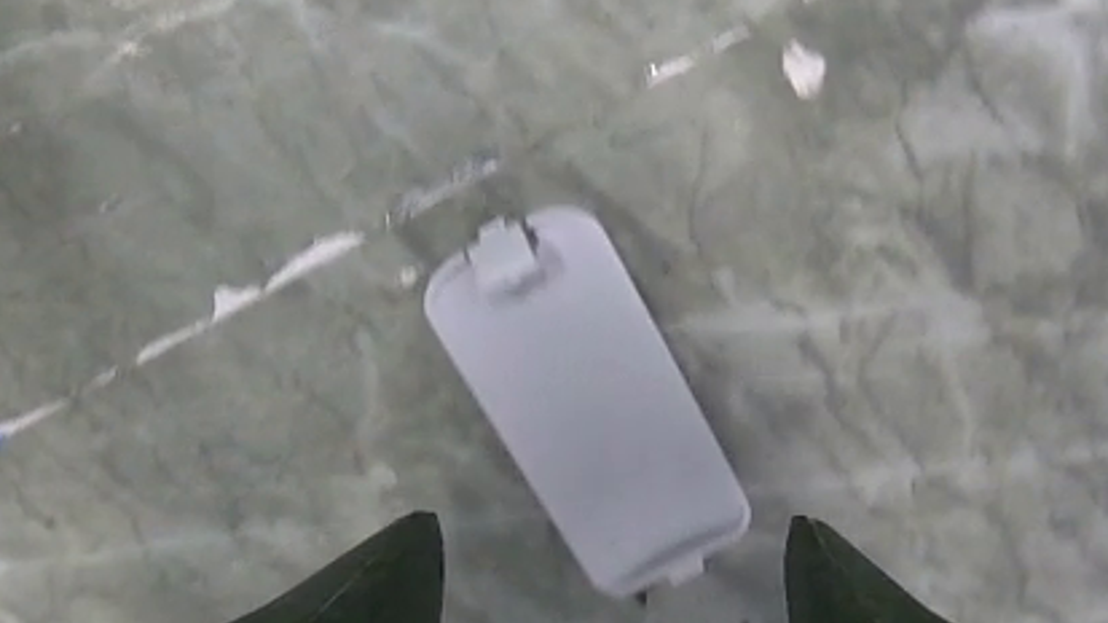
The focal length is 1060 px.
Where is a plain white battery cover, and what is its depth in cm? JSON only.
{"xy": [537, 312], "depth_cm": 15.2}
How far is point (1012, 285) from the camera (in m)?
0.161
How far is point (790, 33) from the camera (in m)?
0.141
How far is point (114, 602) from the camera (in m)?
0.162
